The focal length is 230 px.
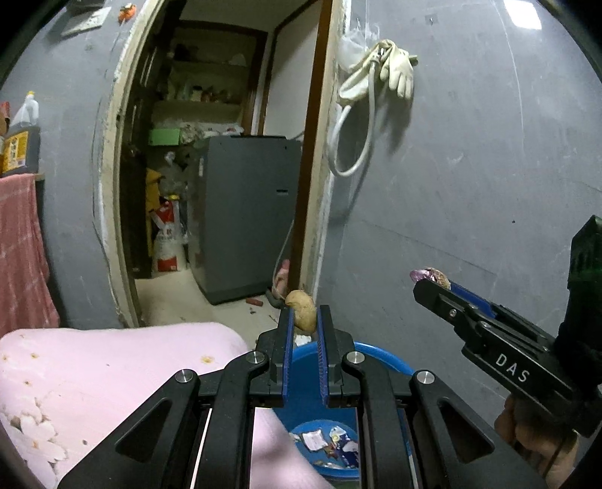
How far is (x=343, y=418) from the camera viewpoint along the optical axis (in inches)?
18.00

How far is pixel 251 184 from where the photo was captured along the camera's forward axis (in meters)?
1.036

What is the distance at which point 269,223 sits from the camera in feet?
3.807

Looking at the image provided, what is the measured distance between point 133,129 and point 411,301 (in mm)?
1636

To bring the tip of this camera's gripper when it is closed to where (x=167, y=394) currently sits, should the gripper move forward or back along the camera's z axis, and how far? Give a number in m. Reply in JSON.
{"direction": "back", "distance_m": 0.076}

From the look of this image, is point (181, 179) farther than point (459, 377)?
Yes

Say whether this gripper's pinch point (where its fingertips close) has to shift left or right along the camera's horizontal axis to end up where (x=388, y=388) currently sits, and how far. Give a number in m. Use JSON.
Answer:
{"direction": "right", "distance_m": 0.027}

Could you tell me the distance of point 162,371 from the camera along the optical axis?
0.195 meters

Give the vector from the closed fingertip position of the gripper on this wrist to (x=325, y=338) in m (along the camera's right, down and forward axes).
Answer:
(0.010, 0.000, -0.041)

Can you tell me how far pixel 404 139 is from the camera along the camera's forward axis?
618 mm

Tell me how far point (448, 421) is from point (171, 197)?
1677 millimetres

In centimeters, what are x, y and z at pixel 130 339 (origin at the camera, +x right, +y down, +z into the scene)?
(-22.9, 11.4, 22.8)

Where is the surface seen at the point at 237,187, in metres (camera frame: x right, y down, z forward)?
(-0.295, -0.302, 0.999)

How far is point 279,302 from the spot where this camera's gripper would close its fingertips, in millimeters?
1110

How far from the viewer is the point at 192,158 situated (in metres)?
1.142

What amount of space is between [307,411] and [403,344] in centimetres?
41.9

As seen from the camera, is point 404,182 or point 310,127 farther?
point 310,127

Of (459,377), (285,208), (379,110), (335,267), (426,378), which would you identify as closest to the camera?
(426,378)

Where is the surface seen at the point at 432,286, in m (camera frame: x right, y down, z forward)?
(0.088, 0.022, 0.138)

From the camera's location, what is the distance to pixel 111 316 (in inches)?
20.84

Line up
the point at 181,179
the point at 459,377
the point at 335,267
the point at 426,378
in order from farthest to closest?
the point at 181,179
the point at 335,267
the point at 459,377
the point at 426,378

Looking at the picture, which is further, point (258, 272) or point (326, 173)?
point (258, 272)

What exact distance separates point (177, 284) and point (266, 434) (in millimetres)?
1360

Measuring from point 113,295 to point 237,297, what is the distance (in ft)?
2.417

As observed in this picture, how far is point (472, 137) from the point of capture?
0.428 metres

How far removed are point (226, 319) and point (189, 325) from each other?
0.833 meters

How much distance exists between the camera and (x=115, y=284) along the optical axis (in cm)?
52.7
